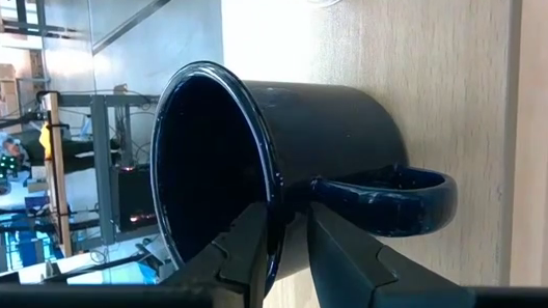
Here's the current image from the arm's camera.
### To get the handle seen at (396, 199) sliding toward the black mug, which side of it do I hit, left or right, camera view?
right

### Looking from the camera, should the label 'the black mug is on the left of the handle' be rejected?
no

